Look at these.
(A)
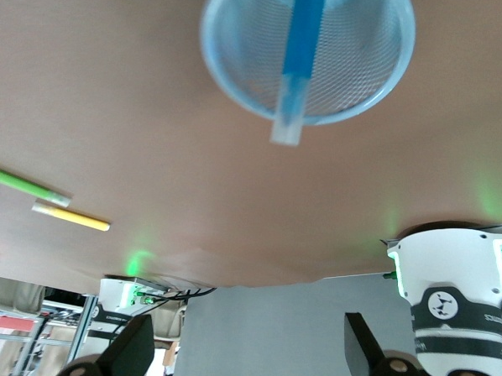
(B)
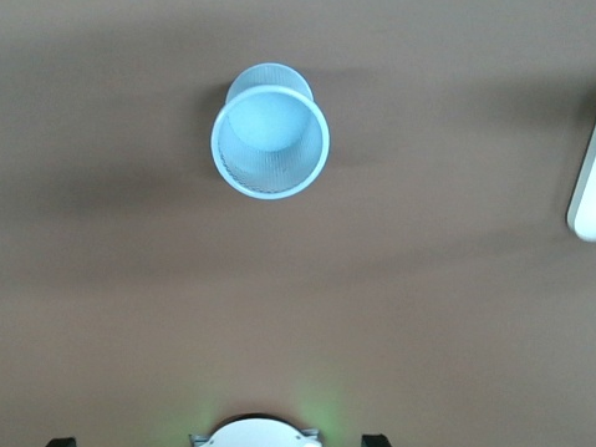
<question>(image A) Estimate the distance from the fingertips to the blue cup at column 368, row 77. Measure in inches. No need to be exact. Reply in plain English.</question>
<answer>The straight-line distance between the gripper tips and the blue cup at column 368, row 77 is 5 in.</answer>
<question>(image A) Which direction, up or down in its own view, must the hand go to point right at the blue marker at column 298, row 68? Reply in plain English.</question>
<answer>From the wrist cam's viewpoint, getting the tool on the blue marker at column 298, row 68 means going up.</answer>
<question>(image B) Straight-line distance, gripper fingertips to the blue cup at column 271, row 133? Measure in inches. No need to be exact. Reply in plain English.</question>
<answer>From the fingertips, the distance to the blue cup at column 271, row 133 comes to 14 in.</answer>
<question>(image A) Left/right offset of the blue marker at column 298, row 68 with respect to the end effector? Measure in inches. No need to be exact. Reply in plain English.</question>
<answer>The left-right offset of the blue marker at column 298, row 68 with respect to the end effector is 1 in to the right.</answer>
